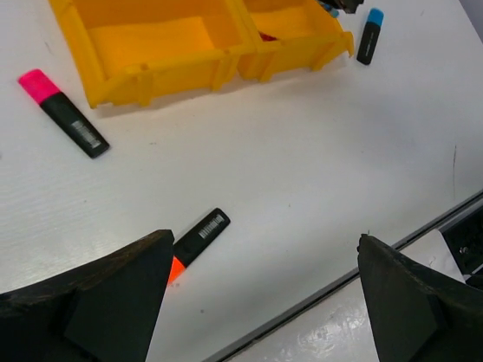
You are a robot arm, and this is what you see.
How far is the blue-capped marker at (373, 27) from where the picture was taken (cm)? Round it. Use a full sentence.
From where the picture was taken, the blue-capped marker at (373, 27) is about 54 cm away.

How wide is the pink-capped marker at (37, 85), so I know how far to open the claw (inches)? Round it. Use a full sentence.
The pink-capped marker at (37, 85) has a width of 1 in.

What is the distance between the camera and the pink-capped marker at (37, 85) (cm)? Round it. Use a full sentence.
Along the camera's viewing axis, the pink-capped marker at (37, 85) is 34 cm out.

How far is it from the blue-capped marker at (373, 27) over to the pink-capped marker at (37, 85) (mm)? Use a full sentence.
In the real scene, the blue-capped marker at (373, 27) and the pink-capped marker at (37, 85) are separated by 472 mm, point to point.

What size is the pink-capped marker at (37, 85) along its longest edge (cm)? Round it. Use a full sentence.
A ruler laid along the pink-capped marker at (37, 85) would read about 11 cm.

